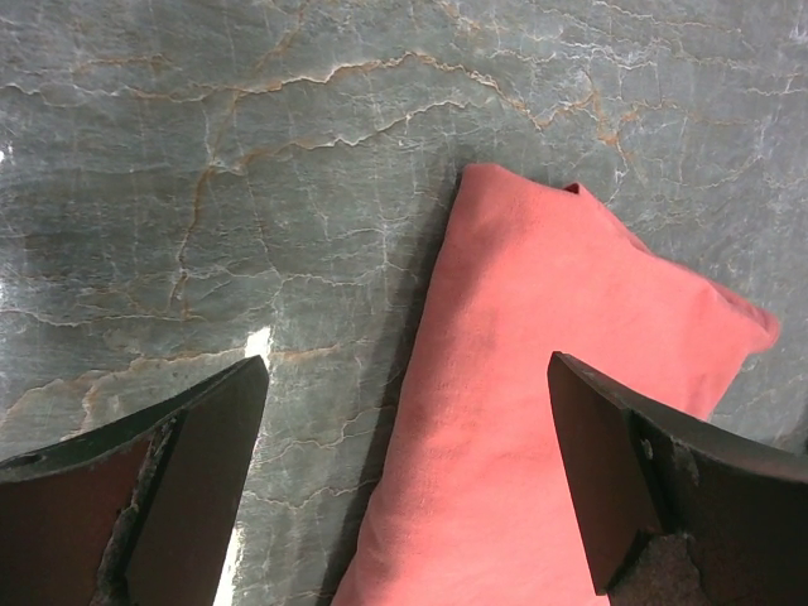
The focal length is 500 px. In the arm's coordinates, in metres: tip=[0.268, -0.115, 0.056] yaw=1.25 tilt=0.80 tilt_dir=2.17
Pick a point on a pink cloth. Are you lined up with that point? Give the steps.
Pink cloth: pixel (543, 274)
Spot straight below the gripper: (339, 324)
Error right in the image ~ 0.072 m
Error up in the image ~ 0.018 m
Image right, in the arm's axes = (cos(yaw), sin(yaw)) = (cos(1.25), sin(1.25)) = (0.315, 0.949)
Image up, in the arm's axes = (-sin(yaw), cos(yaw)) = (-0.949, 0.315)
Move = error right * image right + error up * image up = 0.072 * (0.315, 0.949) + 0.018 * (-0.949, 0.315) = (0.006, 0.074) m
New position = tip + move = (0.268, -0.115) + (0.006, 0.074) = (0.274, -0.041) m
Distance to move = sqrt(0.006**2 + 0.074**2) = 0.074 m
Lined up (within 0.02 m)? 0.074 >= 0.02, so no
